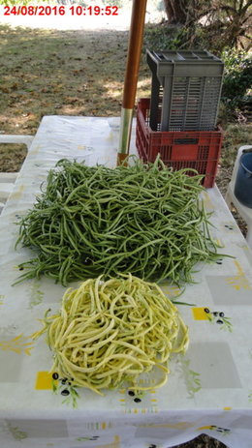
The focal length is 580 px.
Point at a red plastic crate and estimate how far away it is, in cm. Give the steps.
Position in the image: (178, 146)
Opposite edges: (137, 127), (217, 164)
Size in the image = √((217 - 137)² + (164 - 127)²) = 88 px
Real size ≈ 38.0 cm
Distance from the camera = focal length × real size / size in the image = 580 × 38.0 / 88 = 250.5 cm
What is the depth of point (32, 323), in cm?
187.3
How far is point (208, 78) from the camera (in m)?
2.436
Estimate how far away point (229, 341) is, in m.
1.844
